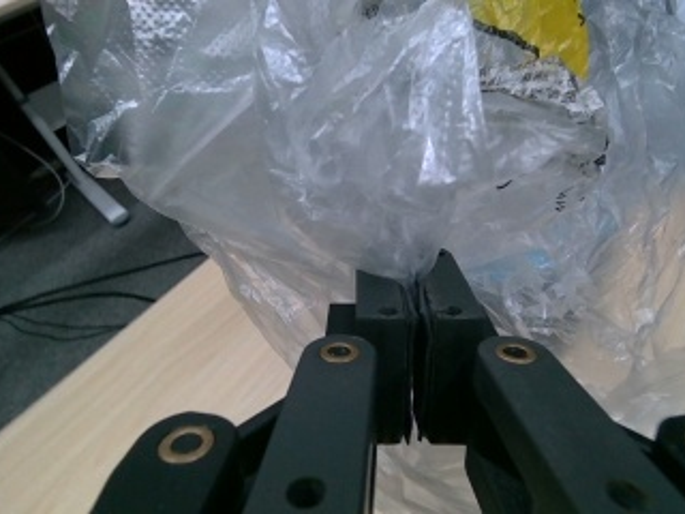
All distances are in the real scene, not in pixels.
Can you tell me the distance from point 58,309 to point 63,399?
1.151 metres

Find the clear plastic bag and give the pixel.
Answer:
[369, 138]

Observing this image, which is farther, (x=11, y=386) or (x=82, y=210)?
(x=82, y=210)

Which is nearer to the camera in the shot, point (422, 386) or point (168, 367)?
point (422, 386)

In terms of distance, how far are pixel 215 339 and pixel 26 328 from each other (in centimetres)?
125.2

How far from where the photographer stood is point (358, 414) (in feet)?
0.198

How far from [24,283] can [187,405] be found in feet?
4.723

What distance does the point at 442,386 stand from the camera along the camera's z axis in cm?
8.2

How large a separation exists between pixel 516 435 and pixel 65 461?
0.480m

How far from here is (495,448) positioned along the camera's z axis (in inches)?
2.85

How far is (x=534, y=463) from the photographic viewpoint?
0.054 meters

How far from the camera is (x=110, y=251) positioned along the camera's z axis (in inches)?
62.71

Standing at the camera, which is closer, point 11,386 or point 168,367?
point 168,367

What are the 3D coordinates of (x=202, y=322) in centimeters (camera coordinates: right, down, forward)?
(-14.9, 7.0, 50.2)

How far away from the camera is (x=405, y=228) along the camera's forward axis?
10.0cm

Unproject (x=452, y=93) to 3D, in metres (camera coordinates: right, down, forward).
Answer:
(0.023, -0.034, 0.096)

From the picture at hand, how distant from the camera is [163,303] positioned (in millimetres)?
530

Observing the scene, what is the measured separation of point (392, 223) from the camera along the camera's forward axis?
0.100 metres
